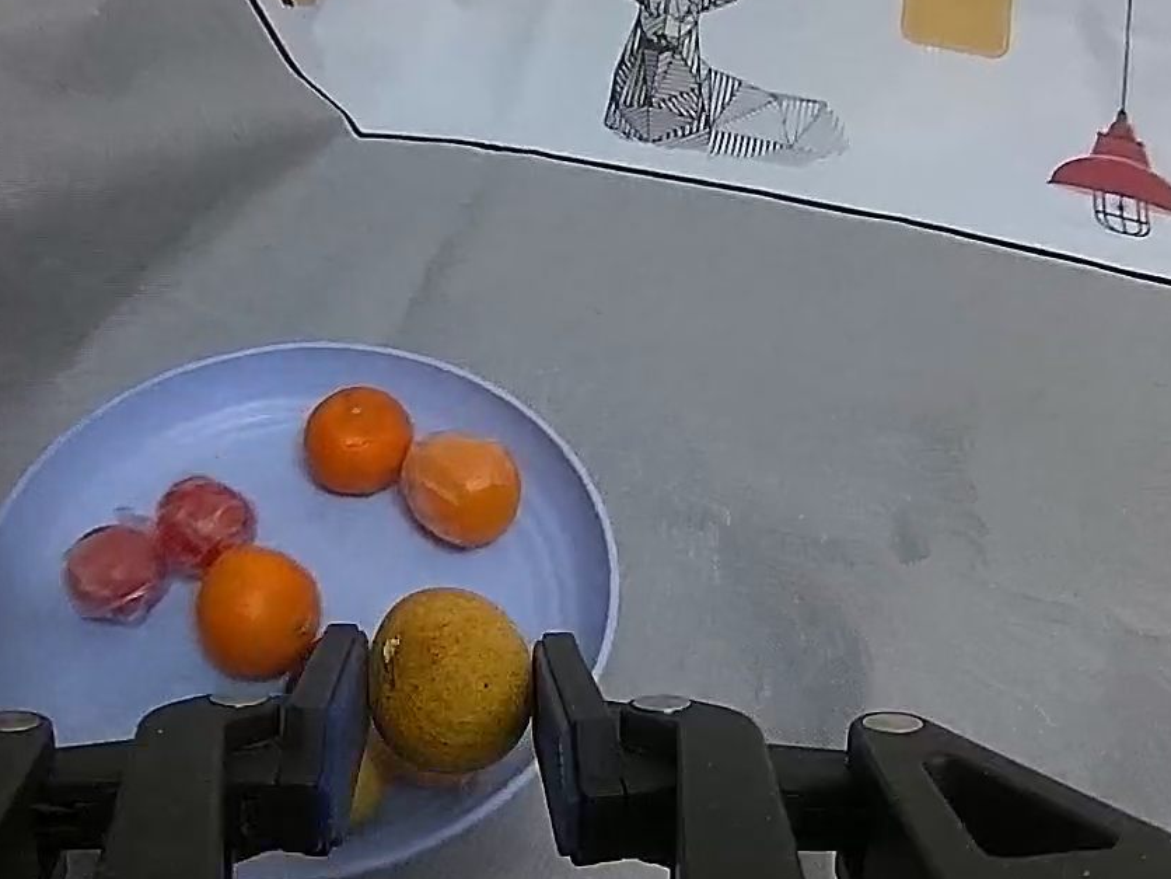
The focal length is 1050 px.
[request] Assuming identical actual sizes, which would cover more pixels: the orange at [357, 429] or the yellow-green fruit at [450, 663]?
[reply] the yellow-green fruit
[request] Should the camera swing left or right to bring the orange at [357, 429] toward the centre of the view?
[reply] left
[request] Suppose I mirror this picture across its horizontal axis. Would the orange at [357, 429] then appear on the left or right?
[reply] left
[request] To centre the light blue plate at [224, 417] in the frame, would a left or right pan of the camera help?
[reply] left
